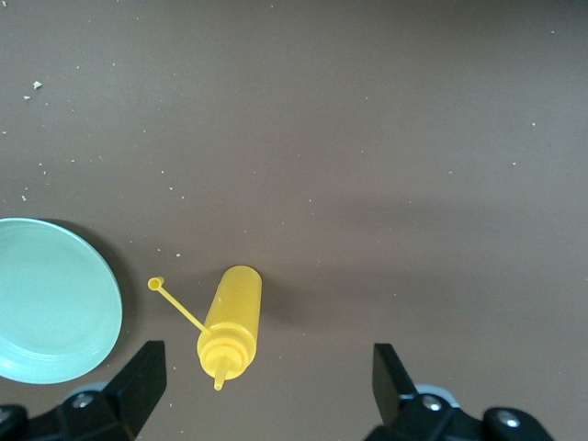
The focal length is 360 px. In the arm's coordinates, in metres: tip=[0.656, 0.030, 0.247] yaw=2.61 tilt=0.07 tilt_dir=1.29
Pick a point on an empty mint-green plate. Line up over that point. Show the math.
Empty mint-green plate: at (50, 298)
Where the gripper would land: (280, 234)
Offset right in the picture ≈ -0.270 m
Offset up in the picture ≈ -0.071 m
Picture right, in the arm's axes = (cos(yaw), sin(yaw)) = (cos(2.61), sin(2.61)) = (-0.862, 0.507)
Picture up, in the arm's axes = (-sin(yaw), cos(yaw)) = (-0.507, -0.862)
Move = offset right × picture right + offset up × picture up = -0.270 × (-0.862, 0.507) + (-0.071) × (-0.507, -0.862) = (0.269, -0.076) m
Goal = tip + move = (0.656, 0.030) + (0.269, -0.076) = (0.925, -0.046) m
Length of the move = √(0.269² + (-0.076)²) = 0.280 m
Lined up before the move (within 0.02 m)? 0.280 ≥ 0.02, so no
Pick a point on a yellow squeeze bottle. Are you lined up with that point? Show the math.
Yellow squeeze bottle: at (231, 322)
Where the gripper would land: (280, 234)
Offset right in the picture ≈ -0.040 m
Offset up in the picture ≈ -0.044 m
Picture right, in the arm's axes = (cos(yaw), sin(yaw)) = (cos(2.61), sin(2.61)) = (-0.862, 0.507)
Picture up, in the arm's axes = (-sin(yaw), cos(yaw)) = (-0.507, -0.862)
Move = offset right × picture right + offset up × picture up = -0.040 × (-0.862, 0.507) + (-0.044) × (-0.507, -0.862) = (0.057, 0.018) m
Goal = tip + move = (0.656, 0.030) + (0.057, 0.018) = (0.713, 0.048) m
Length of the move = √(0.057² + 0.018²) = 0.060 m
Lined up (within 0.02 m)? 0.060 ≥ 0.02, so no
